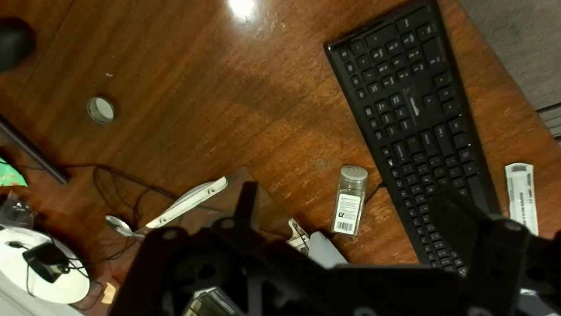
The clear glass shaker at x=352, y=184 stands 4.8 centimetres high.
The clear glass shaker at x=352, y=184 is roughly 3.8 centimetres across.
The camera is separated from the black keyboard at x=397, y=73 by 40.4 centimetres.
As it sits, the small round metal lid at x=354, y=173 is 3.4 centimetres tall.
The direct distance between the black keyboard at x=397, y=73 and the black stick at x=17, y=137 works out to 62.4 centimetres.
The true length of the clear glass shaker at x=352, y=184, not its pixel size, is 10.7 centimetres.
